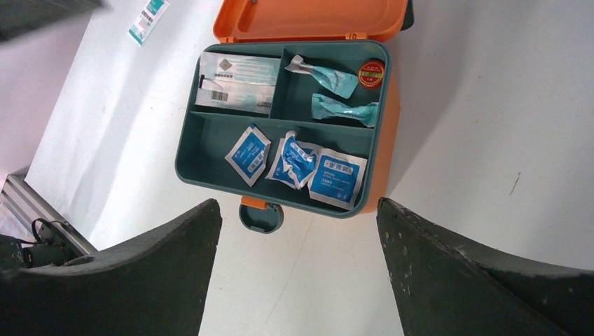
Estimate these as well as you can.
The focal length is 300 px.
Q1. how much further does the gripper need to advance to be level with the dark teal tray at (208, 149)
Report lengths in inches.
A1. approx. 6.2 in

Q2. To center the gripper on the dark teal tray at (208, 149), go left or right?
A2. left

